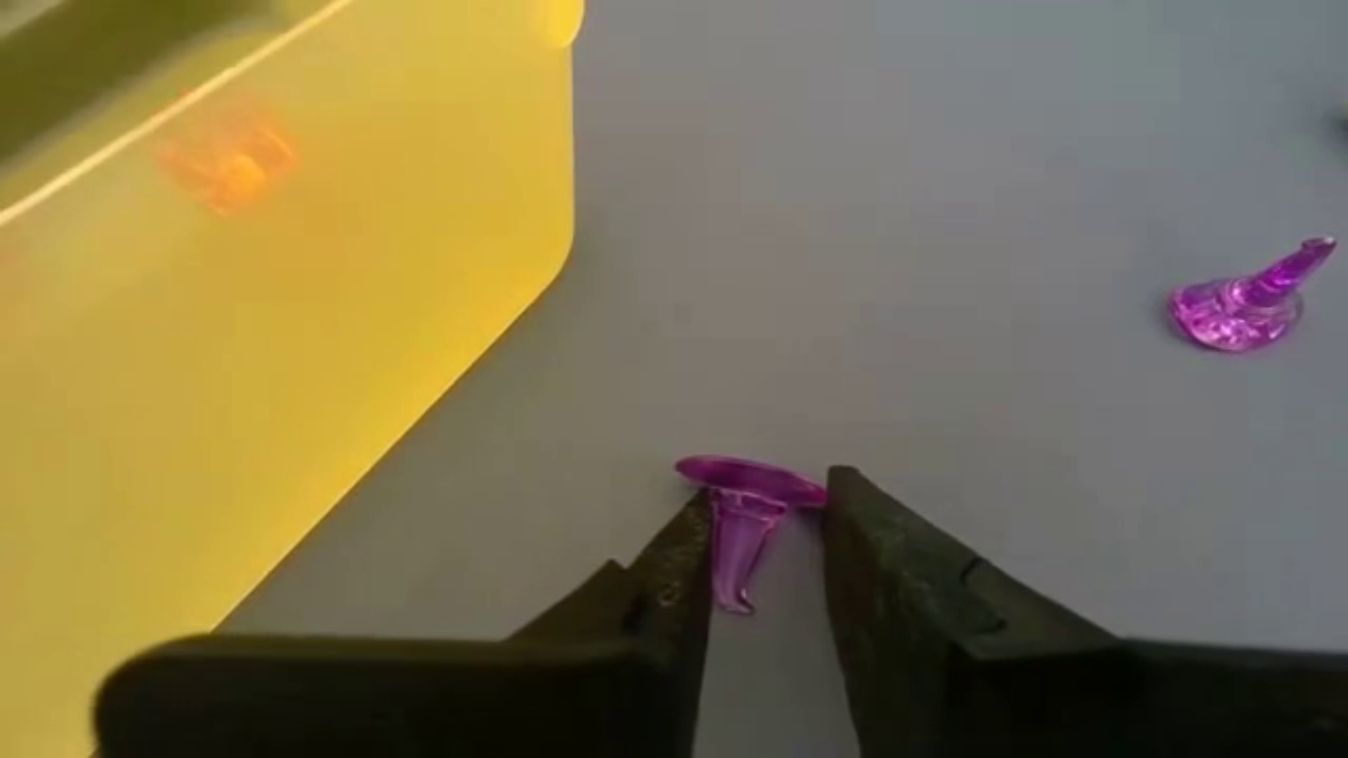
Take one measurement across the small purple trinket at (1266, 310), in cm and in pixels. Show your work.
Real span ≈ 1.2 cm
Edges: (1253, 276), (1276, 337)
Apparent span = √((1276 - 1253)² + (337 - 276)²) = 65 px
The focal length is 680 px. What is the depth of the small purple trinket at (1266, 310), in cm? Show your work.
Depth = focal length × real span / apparent span = 680 × 1.2 / 65 = 12.6 cm
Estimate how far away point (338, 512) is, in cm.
11.0
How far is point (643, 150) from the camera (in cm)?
14.0
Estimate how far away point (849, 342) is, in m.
0.122
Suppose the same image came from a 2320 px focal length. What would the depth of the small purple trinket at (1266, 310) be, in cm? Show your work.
Depth = focal length × real span / apparent span = 2320 × 1.2 / 65 = 42.8 cm
